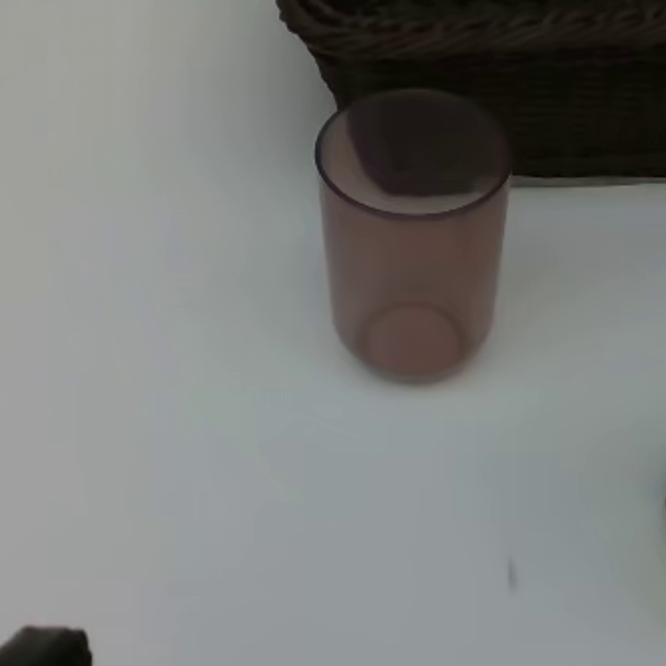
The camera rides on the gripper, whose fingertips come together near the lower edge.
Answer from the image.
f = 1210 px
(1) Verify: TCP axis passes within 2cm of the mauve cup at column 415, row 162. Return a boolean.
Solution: False
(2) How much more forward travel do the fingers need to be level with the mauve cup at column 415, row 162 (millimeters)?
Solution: To be level with the mauve cup at column 415, row 162, the gripper must still advance 329mm.
